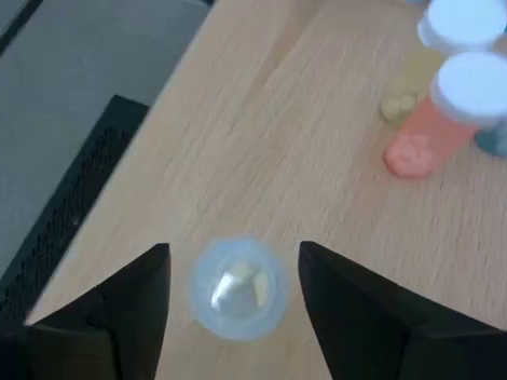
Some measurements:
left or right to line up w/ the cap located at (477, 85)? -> Right!
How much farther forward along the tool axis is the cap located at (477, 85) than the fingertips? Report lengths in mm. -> Around 27 mm to go.
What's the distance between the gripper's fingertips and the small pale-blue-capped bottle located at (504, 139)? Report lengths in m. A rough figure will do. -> Around 0.15 m to the small pale-blue-capped bottle located at (504, 139).
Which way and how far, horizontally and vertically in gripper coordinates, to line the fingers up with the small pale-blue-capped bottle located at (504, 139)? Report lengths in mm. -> The in-plane displacement from the gripper axis to the small pale-blue-capped bottle located at (504, 139) amounts to 132 mm right and 26 mm up.
